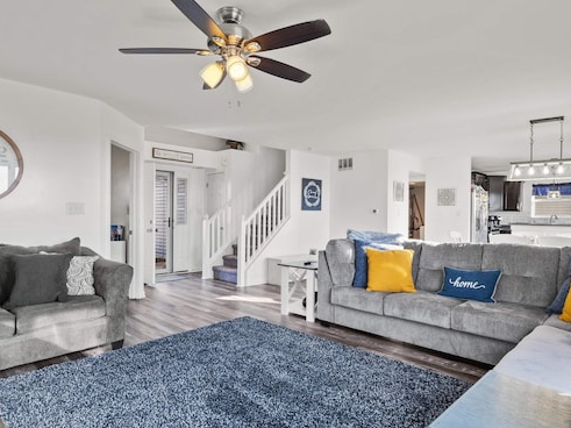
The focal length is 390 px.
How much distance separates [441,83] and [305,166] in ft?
13.4

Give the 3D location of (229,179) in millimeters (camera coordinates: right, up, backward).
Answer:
(-1079, 656, -7436)

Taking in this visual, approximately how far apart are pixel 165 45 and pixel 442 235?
6.99m

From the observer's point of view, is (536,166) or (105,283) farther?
(536,166)

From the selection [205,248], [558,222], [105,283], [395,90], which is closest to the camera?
[105,283]

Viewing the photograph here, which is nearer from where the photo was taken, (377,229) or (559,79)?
(559,79)

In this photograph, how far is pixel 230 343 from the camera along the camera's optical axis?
3397 millimetres

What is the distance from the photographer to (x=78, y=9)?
2.38 meters

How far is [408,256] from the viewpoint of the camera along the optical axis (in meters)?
3.81

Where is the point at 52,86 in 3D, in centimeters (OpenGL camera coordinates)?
(-229, 125, -380)

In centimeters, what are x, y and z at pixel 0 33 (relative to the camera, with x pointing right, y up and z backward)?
(-198, 125, -268)

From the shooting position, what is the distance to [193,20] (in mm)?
1959

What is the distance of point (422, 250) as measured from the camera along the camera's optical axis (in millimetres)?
3953

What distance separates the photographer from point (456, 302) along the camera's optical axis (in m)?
3.27

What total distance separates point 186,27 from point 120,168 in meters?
4.64

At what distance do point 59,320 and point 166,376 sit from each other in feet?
3.37

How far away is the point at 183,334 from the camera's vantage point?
11.9ft

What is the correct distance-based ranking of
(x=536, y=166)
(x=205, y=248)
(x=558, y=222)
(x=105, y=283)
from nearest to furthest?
(x=105, y=283) < (x=536, y=166) < (x=205, y=248) < (x=558, y=222)

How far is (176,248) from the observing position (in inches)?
293

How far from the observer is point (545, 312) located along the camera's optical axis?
117 inches

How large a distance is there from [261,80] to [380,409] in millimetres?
2900

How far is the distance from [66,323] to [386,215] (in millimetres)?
5666

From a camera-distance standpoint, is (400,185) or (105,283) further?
(400,185)
